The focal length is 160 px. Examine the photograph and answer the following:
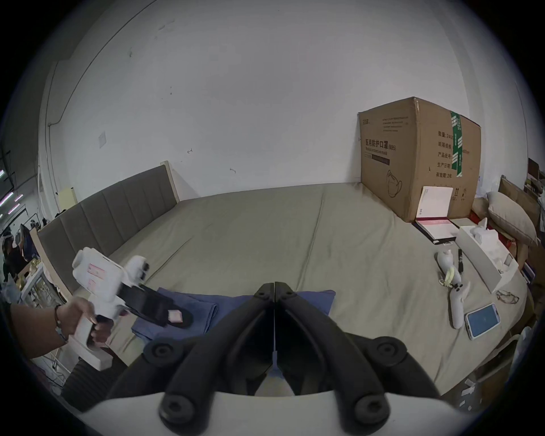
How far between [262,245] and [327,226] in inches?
9.91

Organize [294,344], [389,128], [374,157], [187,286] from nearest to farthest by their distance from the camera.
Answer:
[294,344], [187,286], [389,128], [374,157]

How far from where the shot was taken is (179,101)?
35.58 inches

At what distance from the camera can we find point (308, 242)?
51.2 cm

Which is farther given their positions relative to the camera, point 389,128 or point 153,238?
point 153,238

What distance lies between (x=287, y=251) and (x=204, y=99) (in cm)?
117.5

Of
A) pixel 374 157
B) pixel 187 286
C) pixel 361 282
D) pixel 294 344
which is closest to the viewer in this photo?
pixel 294 344

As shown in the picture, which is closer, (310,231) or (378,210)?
(310,231)

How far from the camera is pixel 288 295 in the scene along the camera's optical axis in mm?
90

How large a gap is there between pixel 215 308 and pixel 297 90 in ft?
3.886

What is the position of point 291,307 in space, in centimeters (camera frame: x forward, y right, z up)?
(7.8, 1.0, -4.8)

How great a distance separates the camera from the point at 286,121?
0.933 m

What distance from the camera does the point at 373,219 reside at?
567 mm

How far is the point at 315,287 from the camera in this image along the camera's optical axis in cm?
34.9

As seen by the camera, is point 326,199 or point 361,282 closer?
point 361,282

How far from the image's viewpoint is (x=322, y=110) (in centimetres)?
86.7

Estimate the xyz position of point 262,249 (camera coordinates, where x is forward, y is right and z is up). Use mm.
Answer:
(514, -31, -100)

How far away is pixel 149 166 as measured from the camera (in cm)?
118.7

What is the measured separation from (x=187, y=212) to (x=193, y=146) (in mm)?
533

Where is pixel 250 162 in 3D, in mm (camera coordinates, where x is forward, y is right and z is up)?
(1092, -155, 397)

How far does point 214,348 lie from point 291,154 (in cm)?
111.0

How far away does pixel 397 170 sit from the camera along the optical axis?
1.795 feet

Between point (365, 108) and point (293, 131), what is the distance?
1.766 ft
